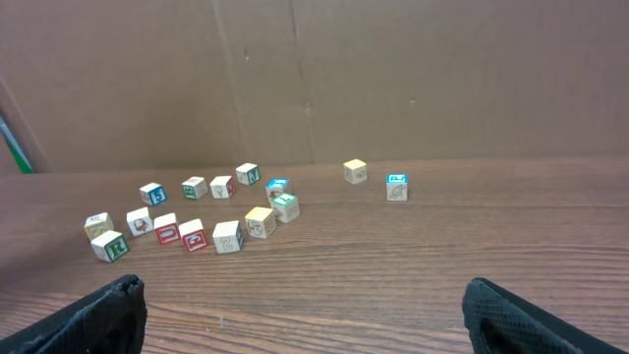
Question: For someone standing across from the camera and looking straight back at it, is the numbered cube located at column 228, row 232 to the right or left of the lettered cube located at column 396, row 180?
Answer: right

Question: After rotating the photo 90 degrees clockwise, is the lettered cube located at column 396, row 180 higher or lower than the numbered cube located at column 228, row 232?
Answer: lower

